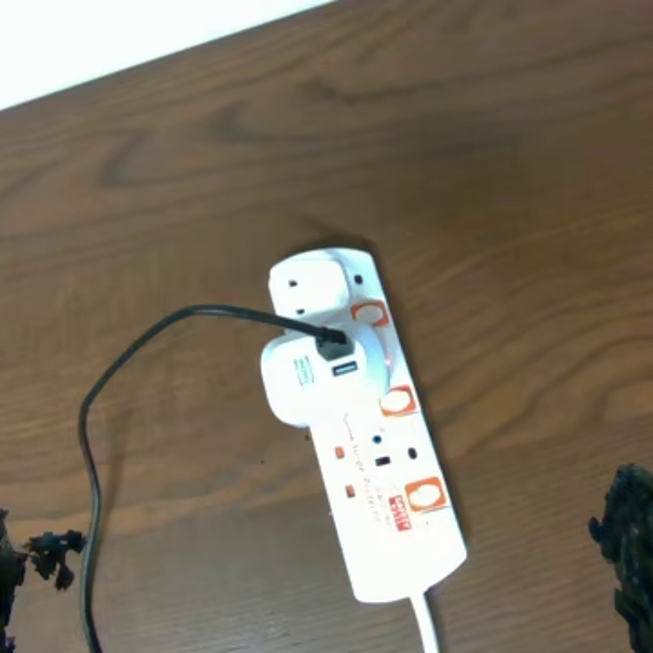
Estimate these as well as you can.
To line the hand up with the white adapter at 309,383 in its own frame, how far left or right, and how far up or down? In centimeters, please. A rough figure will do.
right 1 and down 9
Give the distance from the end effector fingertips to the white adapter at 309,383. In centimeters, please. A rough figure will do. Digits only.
23
